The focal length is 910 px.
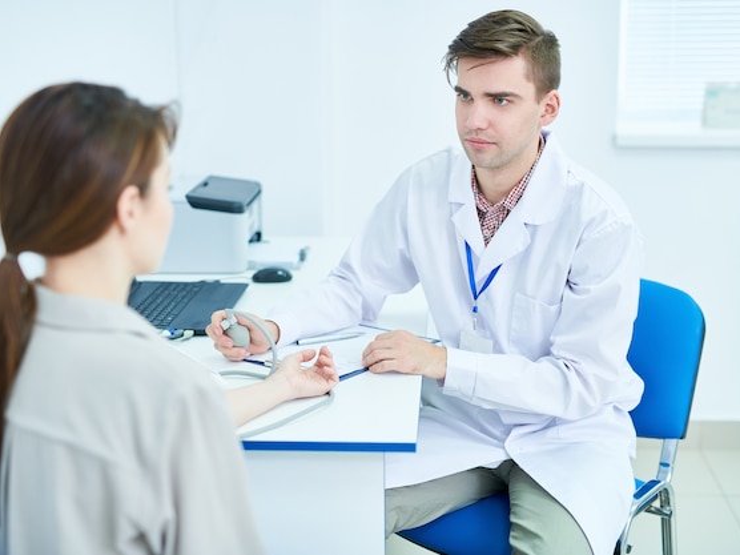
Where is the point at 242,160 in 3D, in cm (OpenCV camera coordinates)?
(-39, -36, 281)

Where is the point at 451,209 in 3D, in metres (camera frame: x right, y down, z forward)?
(0.17, -0.14, 1.85)

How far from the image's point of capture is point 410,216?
1.90 meters

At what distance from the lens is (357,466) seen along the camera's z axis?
1404 millimetres

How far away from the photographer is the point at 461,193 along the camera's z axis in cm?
184

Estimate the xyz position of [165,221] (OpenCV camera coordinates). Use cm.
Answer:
(-23, -6, 103)

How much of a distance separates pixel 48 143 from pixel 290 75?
1882 millimetres

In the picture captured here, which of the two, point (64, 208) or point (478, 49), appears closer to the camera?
point (64, 208)

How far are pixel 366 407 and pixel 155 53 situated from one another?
1.59 meters

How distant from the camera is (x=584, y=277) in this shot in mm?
1692

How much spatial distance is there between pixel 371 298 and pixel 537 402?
0.47 meters

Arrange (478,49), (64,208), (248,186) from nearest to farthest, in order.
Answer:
(64,208) → (478,49) → (248,186)

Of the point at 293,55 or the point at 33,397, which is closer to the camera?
the point at 33,397

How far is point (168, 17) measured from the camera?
8.85 feet

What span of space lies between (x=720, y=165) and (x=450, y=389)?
1661 millimetres

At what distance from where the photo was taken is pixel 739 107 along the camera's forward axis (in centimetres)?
288

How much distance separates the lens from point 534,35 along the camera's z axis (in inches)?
69.2

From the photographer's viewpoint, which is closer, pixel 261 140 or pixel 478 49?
pixel 478 49

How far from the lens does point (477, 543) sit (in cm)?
161

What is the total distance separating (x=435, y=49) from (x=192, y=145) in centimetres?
82

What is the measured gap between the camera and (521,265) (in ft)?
5.76

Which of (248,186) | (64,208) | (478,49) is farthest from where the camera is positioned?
(248,186)

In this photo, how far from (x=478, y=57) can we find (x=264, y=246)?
0.96 metres
